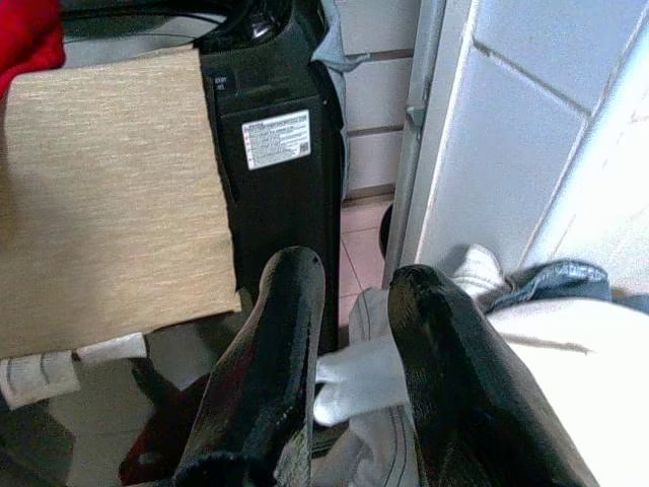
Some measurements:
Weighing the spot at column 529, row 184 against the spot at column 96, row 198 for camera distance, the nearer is the spot at column 529, row 184.
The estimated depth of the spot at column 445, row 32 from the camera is 29.0 cm.
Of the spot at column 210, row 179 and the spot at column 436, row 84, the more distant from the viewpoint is the spot at column 210, row 179.
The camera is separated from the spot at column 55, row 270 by 37.9 cm.
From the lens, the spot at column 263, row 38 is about 34.8 cm away.
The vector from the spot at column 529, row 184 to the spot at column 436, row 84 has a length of 11.3 cm.
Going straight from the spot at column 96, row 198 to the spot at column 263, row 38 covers 19.8 cm.
